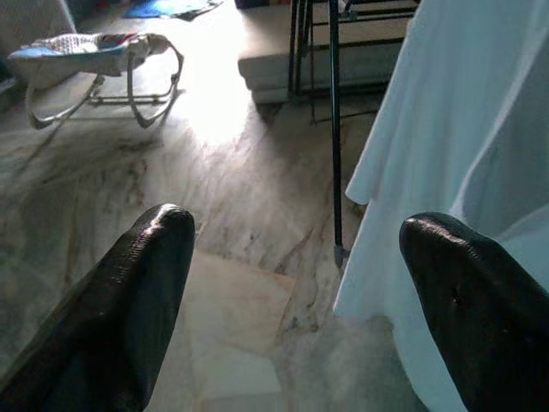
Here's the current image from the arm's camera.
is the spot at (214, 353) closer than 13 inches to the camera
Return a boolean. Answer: False
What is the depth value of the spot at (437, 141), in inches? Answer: The camera sees the spot at (437, 141) at a depth of 13.4 inches.
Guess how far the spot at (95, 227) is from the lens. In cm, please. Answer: Seen from the camera, the spot at (95, 227) lies at a depth of 94.9 centimeters.
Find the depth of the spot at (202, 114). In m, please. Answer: The spot at (202, 114) appears at a camera distance of 1.310 meters.
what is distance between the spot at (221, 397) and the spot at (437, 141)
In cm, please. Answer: In the real scene, the spot at (221, 397) and the spot at (437, 141) are separated by 59.3 centimeters, point to point.
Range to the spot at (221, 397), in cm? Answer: The spot at (221, 397) sits 65.4 centimeters from the camera.
